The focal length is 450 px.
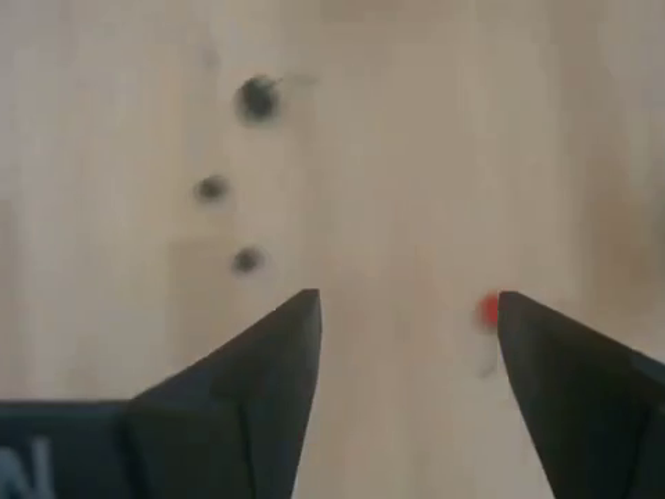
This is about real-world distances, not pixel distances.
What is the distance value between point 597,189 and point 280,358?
1.017ft

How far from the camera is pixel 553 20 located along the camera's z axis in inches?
12.62

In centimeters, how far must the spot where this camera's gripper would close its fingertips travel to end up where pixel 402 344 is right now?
19.5

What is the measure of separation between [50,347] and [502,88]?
35.1 centimetres

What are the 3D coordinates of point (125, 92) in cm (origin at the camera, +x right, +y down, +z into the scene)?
(-14.0, -10.7, 31.0)

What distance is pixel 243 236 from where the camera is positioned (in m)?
0.302

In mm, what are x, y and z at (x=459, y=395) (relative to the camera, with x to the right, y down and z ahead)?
(85, 98, 294)

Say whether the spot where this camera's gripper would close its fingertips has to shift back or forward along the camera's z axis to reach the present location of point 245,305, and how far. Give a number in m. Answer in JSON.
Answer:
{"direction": "forward", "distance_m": 0.189}

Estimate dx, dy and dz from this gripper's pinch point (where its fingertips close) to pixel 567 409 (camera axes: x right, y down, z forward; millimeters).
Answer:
(22, 9, -35)

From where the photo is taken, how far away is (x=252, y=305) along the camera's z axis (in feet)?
0.974

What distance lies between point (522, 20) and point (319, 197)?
0.203 m

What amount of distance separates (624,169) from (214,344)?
1.031 feet

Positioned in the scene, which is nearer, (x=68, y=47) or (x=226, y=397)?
(x=226, y=397)

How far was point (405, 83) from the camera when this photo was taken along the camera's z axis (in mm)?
314

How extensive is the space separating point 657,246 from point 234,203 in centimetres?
30.2

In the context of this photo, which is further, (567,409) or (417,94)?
(417,94)

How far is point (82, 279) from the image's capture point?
29.7 centimetres

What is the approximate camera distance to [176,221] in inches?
11.89

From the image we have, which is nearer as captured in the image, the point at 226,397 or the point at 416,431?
the point at 226,397

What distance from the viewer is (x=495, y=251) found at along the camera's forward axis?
11.94 inches

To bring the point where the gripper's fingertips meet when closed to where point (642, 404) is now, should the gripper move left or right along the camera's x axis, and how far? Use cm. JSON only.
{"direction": "right", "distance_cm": 2.3}

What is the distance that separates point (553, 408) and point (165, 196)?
0.915ft

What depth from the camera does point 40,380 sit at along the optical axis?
29.1 centimetres

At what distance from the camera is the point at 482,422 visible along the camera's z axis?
292 mm

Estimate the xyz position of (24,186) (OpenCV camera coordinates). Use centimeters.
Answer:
(-20.1, -4.1, 30.3)
